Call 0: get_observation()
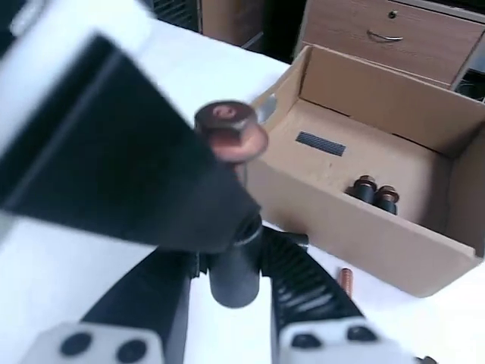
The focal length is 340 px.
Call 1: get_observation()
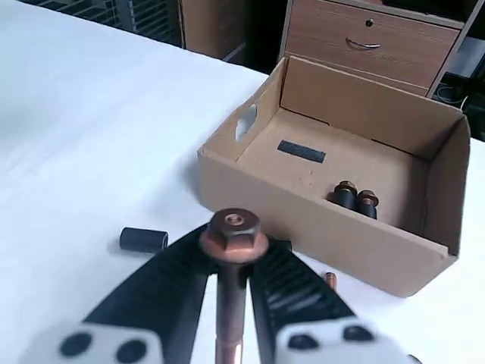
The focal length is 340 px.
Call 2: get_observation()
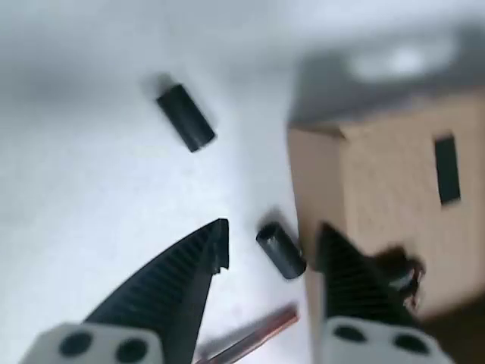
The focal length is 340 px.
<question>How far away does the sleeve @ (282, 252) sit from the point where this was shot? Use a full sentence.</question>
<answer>The z-distance from the camera to the sleeve @ (282, 252) is 20.3 centimeters.</answer>
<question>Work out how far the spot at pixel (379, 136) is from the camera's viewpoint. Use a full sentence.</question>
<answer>The camera sees the spot at pixel (379, 136) at a depth of 22.2 centimeters.</answer>
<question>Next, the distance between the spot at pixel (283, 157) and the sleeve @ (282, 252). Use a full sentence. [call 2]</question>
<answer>The distance from the spot at pixel (283, 157) to the sleeve @ (282, 252) is 5.7 centimeters.</answer>
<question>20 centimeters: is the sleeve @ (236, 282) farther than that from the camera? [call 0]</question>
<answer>no</answer>
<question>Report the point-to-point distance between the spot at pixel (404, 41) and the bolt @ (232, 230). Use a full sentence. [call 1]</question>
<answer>distance from the spot at pixel (404, 41) to the bolt @ (232, 230) is roughly 107.2 centimeters</answer>
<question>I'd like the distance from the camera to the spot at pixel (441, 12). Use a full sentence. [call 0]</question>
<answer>In camera coordinates, the spot at pixel (441, 12) has a depth of 91.0 centimeters.</answer>
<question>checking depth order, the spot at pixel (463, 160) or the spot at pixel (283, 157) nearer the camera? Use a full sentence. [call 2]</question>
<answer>From the camera's viewpoint, the closer of the spot at pixel (463, 160) and the spot at pixel (283, 157) is the spot at pixel (283, 157).</answer>
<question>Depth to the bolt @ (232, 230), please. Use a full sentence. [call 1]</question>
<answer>Seen from the camera, the bolt @ (232, 230) lies at a depth of 11.6 centimeters.</answer>
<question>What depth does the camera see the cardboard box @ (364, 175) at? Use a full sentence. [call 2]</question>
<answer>The camera sees the cardboard box @ (364, 175) at a depth of 22.4 centimeters.</answer>
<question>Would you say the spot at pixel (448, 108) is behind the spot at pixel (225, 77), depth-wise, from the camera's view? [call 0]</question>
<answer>no</answer>
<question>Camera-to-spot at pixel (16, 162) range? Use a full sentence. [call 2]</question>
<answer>From the lens, the spot at pixel (16, 162) is about 17.2 centimeters away.</answer>
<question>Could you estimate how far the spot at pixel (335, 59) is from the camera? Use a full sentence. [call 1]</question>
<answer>The estimated depth of the spot at pixel (335, 59) from the camera is 110.5 centimeters.</answer>
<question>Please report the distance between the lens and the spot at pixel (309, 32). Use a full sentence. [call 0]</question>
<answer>The spot at pixel (309, 32) appears at a camera distance of 108.5 centimeters.</answer>
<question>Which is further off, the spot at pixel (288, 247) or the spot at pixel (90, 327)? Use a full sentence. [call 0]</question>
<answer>Between the spot at pixel (90, 327) and the spot at pixel (288, 247), the one that lies farther from the camera is the spot at pixel (288, 247).</answer>
